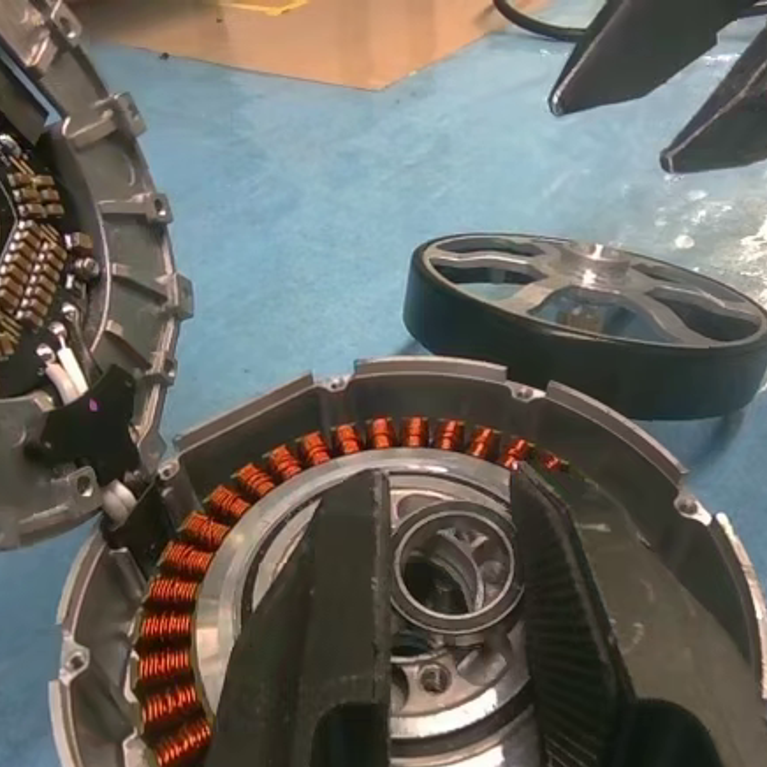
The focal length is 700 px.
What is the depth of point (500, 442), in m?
0.12
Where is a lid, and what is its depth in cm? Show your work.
Location: (623, 303)
Endpoints: (412, 264), (763, 376)
Size in the image = √((763 − 412)² + (376 − 264)²) = 368 px
Physical size ≈ 7.8 cm
Distance from the camera = focal length × physical size ÷ size in the image = 700 × 7.8 ÷ 368 = 14.8 cm
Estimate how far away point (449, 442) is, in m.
0.12
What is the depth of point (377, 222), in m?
0.24
